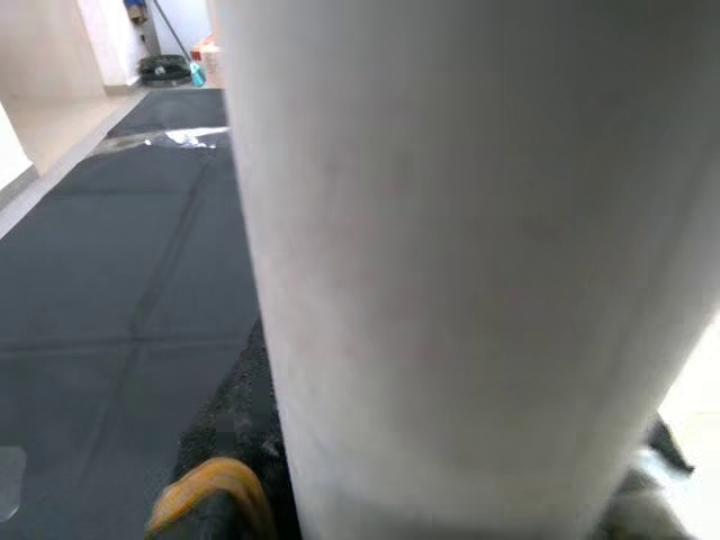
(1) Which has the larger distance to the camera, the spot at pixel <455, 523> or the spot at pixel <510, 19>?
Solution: the spot at pixel <455, 523>
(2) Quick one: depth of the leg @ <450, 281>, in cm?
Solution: 4.5 cm
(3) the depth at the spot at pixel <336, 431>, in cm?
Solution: 6.0 cm
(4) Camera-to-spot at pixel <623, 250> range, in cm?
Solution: 4.3 cm
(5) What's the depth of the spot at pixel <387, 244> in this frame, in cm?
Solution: 4.6 cm
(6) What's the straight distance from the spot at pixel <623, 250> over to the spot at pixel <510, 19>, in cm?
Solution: 2.4 cm
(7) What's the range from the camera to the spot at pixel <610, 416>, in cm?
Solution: 5.5 cm
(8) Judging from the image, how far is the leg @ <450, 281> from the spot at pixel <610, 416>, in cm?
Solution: 2.9 cm
